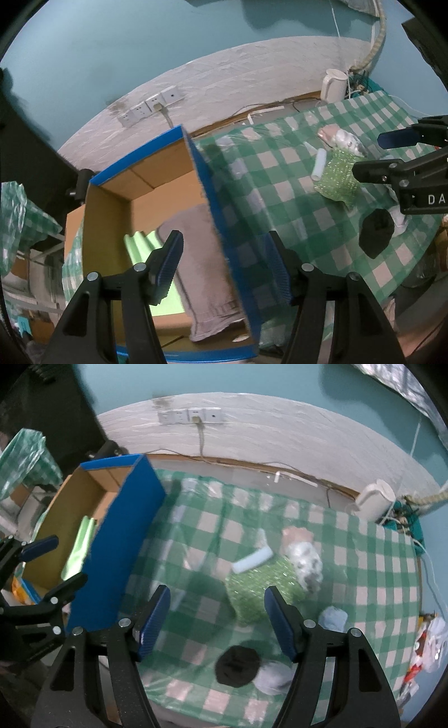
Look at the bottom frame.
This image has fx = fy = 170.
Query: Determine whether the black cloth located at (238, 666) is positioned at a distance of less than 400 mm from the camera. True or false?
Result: True
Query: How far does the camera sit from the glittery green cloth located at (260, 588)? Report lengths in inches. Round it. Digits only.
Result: 9
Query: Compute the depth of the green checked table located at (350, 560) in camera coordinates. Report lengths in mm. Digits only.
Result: 252
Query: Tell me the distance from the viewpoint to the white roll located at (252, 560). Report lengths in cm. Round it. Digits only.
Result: 26
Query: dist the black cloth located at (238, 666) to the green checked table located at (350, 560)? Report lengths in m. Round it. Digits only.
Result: 0.27
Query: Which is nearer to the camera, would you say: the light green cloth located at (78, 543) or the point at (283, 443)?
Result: light green cloth located at (78, 543)
